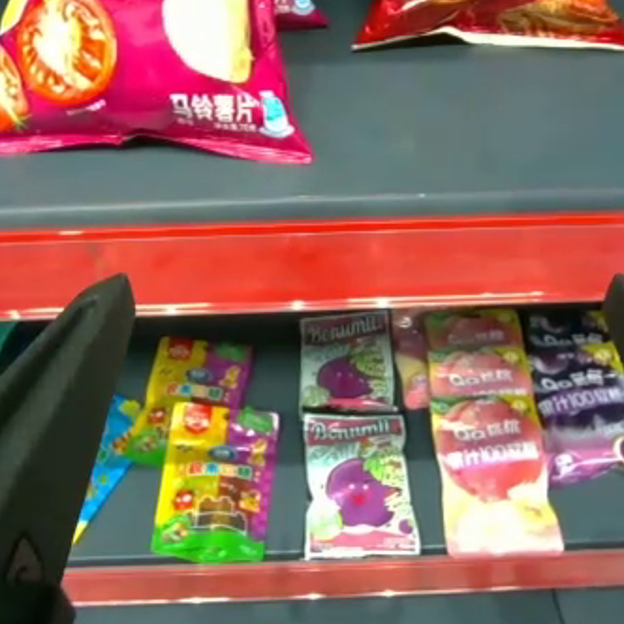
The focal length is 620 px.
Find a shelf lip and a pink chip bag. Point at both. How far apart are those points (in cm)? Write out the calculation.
Shelf lip: pixel (279, 265), depth: about 26.5 cm
Pink chip bag: pixel (136, 53), depth: about 26.2 cm
Difference in the image plane: about 10.9 cm
Depth difference = 26.5 - 26.2 = 0.3 cm
Straight-line distance = sqrt(difference in the image plane^2 + depth difference^2) = sqrt(10.9^2 + 0.3^2) = 10.9 cm
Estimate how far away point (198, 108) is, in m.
0.273
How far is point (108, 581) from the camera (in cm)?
58.5
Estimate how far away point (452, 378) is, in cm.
68.2
